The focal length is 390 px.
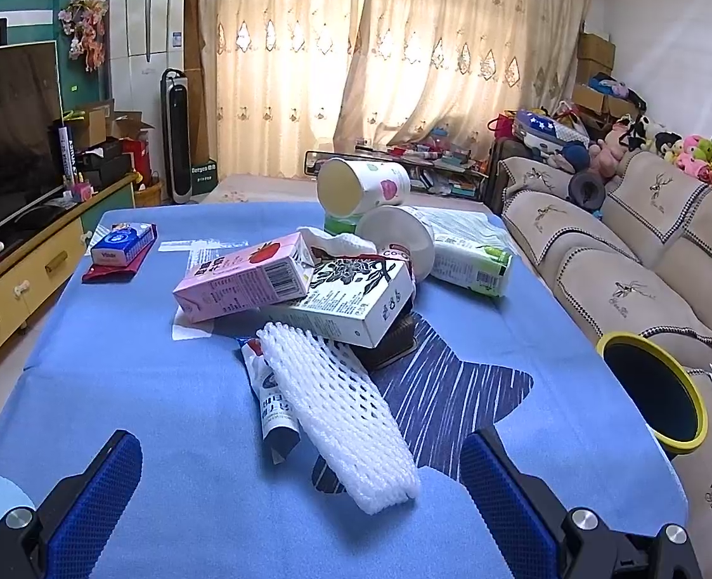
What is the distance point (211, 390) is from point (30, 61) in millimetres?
2041

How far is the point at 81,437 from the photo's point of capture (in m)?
0.217

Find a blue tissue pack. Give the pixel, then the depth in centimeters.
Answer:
(122, 248), 39.7 centimeters

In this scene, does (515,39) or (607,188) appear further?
(515,39)

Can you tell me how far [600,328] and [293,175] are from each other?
7.772ft

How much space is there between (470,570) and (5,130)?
209.1 cm

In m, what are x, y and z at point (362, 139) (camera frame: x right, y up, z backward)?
(0.077, 1.158, -2.876)

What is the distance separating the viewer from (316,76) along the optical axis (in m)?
2.609

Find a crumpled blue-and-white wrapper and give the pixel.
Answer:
(277, 403)

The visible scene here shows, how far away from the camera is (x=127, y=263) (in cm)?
40.7

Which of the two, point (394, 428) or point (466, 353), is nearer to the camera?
point (394, 428)

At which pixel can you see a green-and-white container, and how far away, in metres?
(473,267), 0.435 metres

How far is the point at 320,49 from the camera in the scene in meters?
2.493

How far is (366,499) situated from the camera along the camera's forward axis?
0.614ft

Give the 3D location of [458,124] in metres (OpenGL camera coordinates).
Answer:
(0.827, 1.278, -2.777)

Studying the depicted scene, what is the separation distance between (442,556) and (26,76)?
2.204 metres

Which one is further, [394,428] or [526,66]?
[526,66]

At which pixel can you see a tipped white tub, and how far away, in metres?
[401, 238], 0.415 metres

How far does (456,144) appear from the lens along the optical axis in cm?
279.6

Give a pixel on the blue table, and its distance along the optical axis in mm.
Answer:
(185, 419), 254 mm

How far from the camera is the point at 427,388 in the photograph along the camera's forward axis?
1.044 feet

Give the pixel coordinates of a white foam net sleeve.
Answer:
[340, 416]

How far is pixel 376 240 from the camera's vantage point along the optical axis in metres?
0.432
